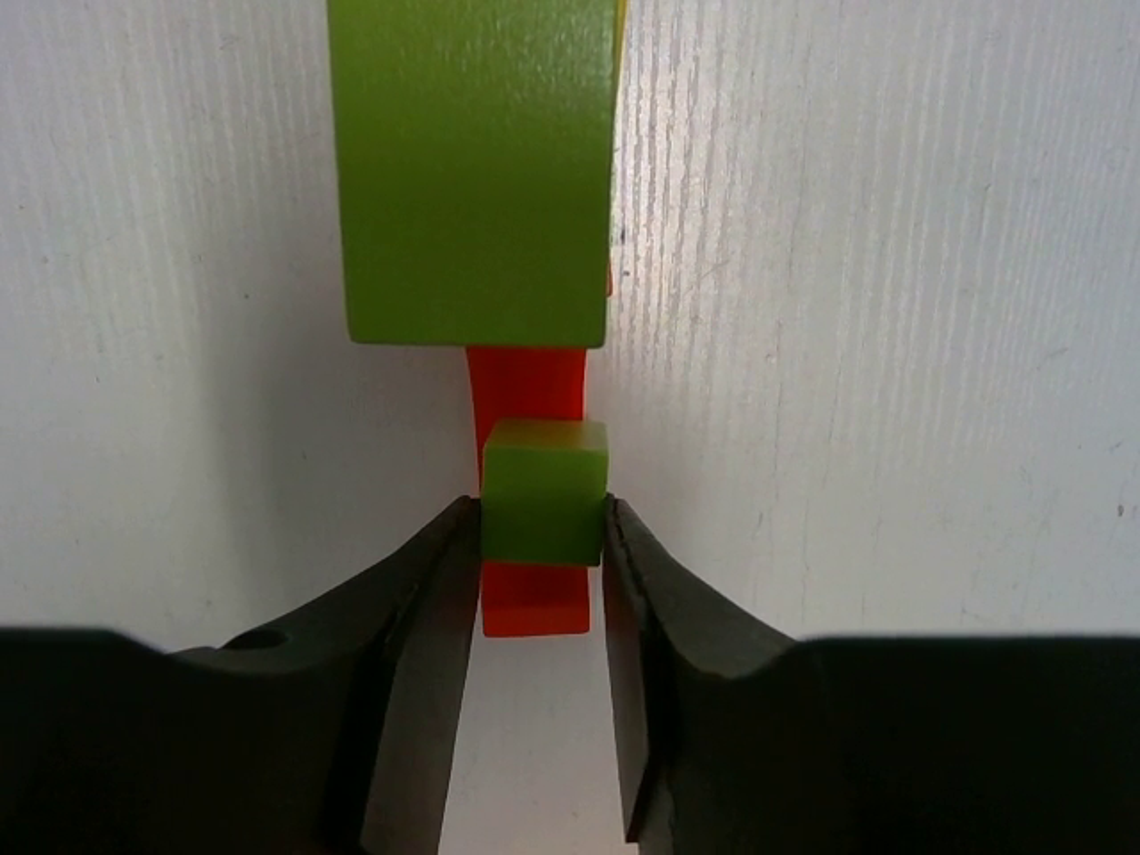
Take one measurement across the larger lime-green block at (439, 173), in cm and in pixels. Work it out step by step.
Physical size ≈ 2.4 cm
Opposite edges: (339, 173), (610, 173)
Apparent size = 610 − 339 = 271 px
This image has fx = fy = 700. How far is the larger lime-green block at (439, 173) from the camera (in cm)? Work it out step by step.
Distance from the camera = focal length × physical size ÷ apparent size = 700 × 2.4 ÷ 271 = 6.2 cm
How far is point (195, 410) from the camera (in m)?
0.164
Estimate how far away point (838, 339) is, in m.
0.171
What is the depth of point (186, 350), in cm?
16.0
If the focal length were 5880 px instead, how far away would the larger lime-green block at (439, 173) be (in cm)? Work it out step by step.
Distance from the camera = focal length × physical size ÷ apparent size = 5880 × 2.4 ÷ 271 = 52.1 cm
